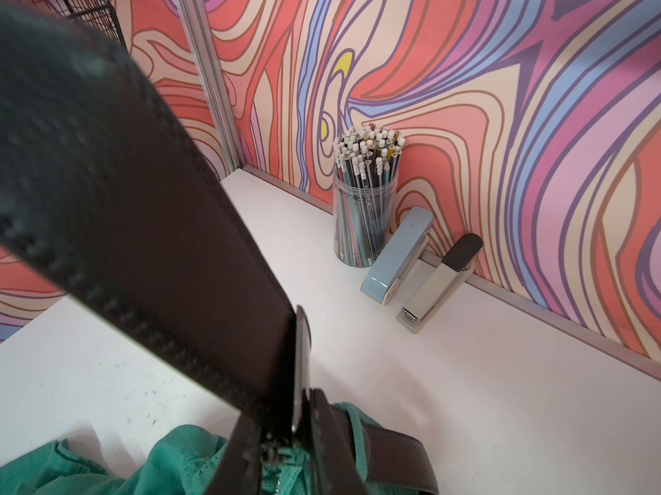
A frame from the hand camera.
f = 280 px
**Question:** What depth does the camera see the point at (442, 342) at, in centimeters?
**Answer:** 39.1 centimeters

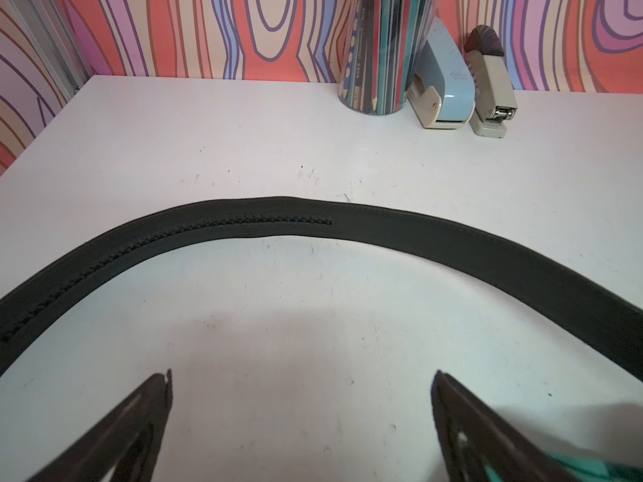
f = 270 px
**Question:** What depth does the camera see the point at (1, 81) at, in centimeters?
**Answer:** 24.8 centimeters

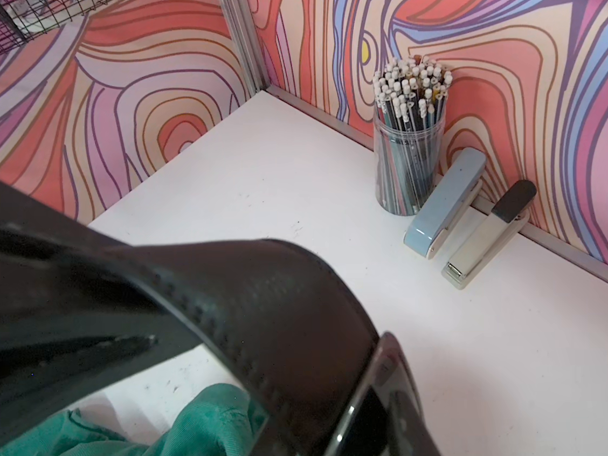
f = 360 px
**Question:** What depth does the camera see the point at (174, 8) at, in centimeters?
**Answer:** 58.3 centimeters

